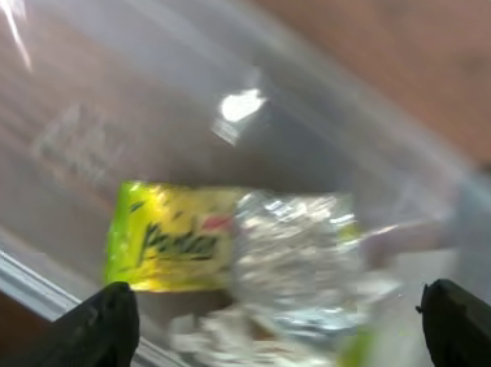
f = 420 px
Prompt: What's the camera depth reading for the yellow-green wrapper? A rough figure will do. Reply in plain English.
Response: Maybe 19 centimeters.

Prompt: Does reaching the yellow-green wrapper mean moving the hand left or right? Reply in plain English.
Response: That's left.

